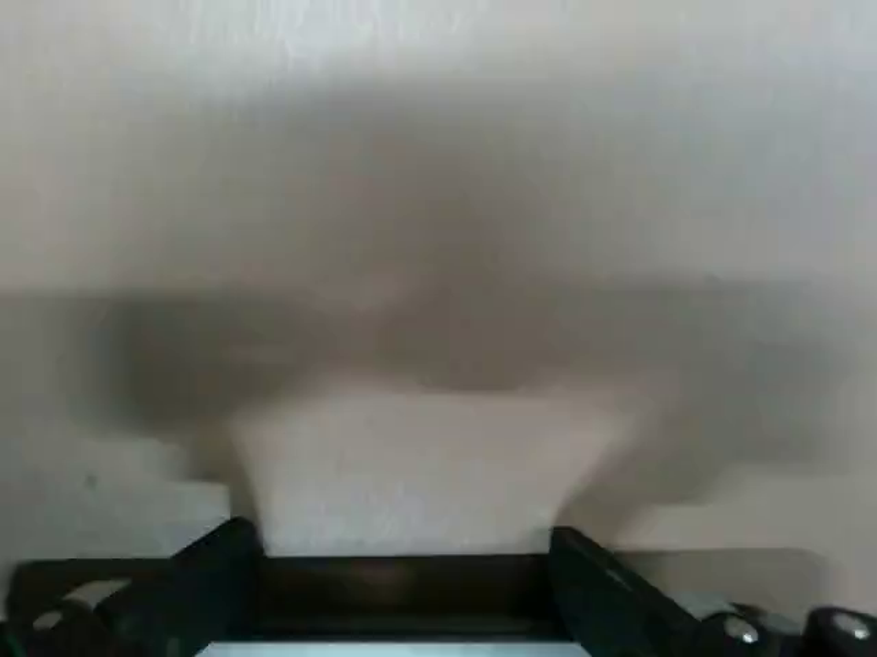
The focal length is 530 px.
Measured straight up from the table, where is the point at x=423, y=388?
around 0.0 inches
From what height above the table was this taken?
around 4.3 inches
